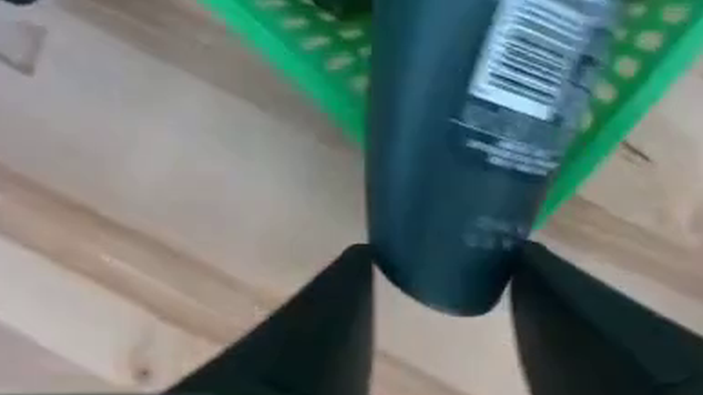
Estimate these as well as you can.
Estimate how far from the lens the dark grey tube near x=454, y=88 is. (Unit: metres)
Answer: 0.086
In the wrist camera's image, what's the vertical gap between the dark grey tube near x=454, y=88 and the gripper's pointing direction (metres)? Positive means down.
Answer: -0.037
